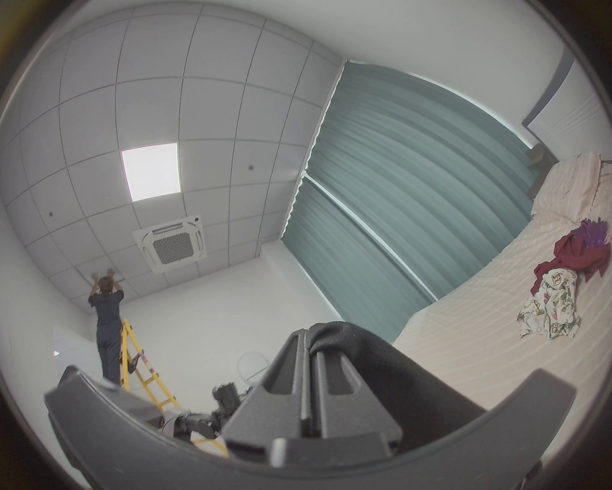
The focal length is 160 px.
From where the camera is, is the point at (344,314) the more distant one compared to the point at (329,196)?
Yes.
From where the camera is, is the point at (447,246) the more distant one compared to the point at (156,232)?
No.
From where the camera is, is the point at (248,315) the more distant one compared to the point at (218,371)?
Yes.
